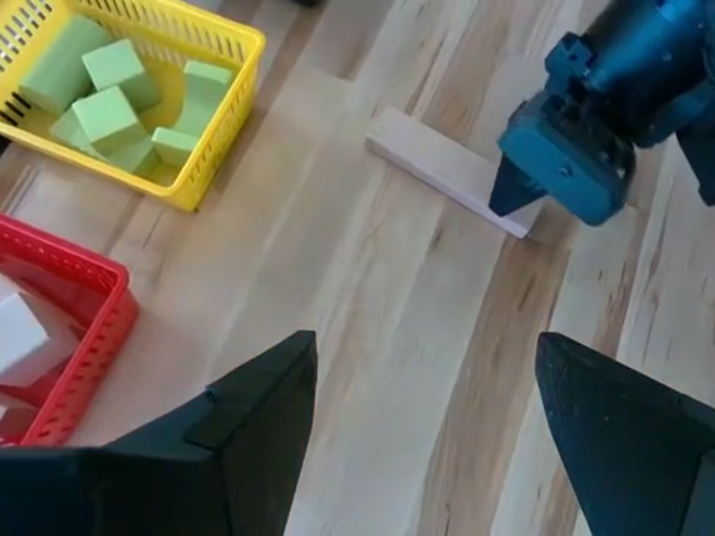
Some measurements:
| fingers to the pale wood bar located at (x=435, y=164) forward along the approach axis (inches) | 9 |
